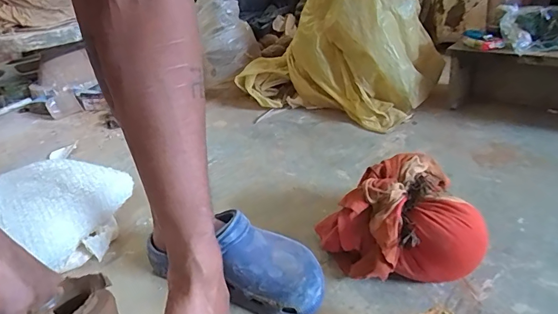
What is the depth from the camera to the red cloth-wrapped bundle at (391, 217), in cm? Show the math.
Edges: (314, 228), (487, 228)
Actual span across the line of sight: about 23.4 cm
Apparent span = 487 - 314 = 173 px
Focal length: about 390 px
Distance from the camera = focal length * actual span / apparent span = 390 * 23.4 / 173 = 52.8 cm
